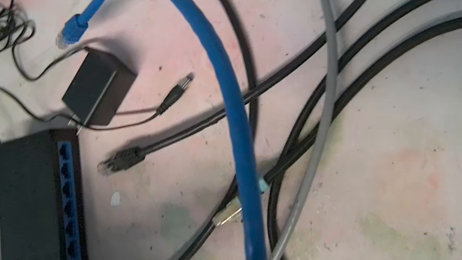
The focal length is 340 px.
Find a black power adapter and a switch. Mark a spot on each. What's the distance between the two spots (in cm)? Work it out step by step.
Black power adapter: pixel (98, 88), depth ≈ 26.6 cm
Switch: pixel (35, 230), depth ≈ 27.2 cm
Difference in the image plane ≈ 11.8 cm
Depth difference = 27.2 - 26.6 = 0.6 cm
Distance = √(difference in the image plane² + depth difference²) = √(11.8² + 0.6²) = 11.8 cm
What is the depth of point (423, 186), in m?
0.21
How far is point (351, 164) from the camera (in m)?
0.22
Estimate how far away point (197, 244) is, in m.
0.24
